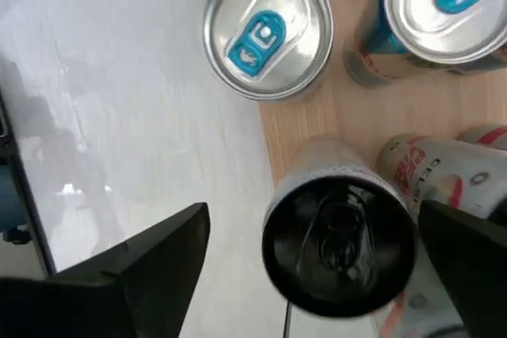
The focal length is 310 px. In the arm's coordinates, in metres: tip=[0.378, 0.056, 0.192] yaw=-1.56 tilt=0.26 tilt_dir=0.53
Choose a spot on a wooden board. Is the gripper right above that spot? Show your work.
Wooden board: at (362, 107)
Spot straight below the gripper: (313, 221)
Error right in the image ≈ 0.034 m
Error up in the image ≈ 0.050 m
Image right, in the arm's axes = (cos(yaw), sin(yaw)) = (cos(-1.56), sin(-1.56)) = (0.011, -1.000)
Image up, in the arm's axes = (-sin(yaw), cos(yaw)) = (1.000, 0.011)
Move = error right · image right + error up · image up = 0.034 · (0.011, -1.000) + 0.050 · (1.000, 0.011) = (0.050, -0.033) m
New position = tip + move = (0.378, 0.056) + (0.050, -0.033) = (0.428, 0.023) m
Length of the move = √(0.050² + (-0.033)²) = 0.060 m
Lined up (within 0.02 m)? 0.060 ≥ 0.02, so no
